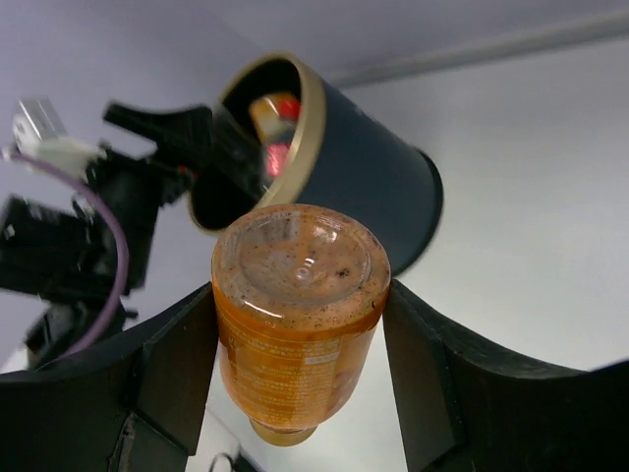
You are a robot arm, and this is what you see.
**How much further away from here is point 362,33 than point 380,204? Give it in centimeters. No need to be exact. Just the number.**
19

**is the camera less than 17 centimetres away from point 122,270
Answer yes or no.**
no

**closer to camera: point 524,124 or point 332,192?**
point 332,192

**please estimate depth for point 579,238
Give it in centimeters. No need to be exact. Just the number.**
41

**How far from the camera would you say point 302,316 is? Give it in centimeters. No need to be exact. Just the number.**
11

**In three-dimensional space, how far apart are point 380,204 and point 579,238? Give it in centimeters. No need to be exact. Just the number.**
21

